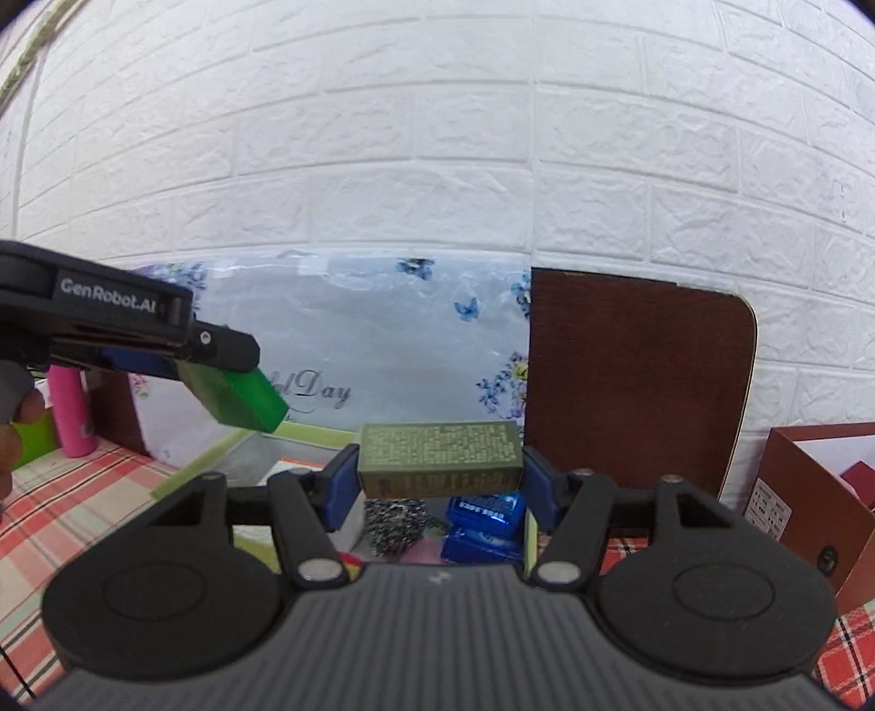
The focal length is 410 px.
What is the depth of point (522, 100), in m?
0.29
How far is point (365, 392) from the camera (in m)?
0.35
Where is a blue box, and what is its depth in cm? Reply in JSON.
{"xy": [499, 514], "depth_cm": 27.1}
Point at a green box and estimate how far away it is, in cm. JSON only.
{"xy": [424, 460], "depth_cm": 12.5}
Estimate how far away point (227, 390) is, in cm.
17.9
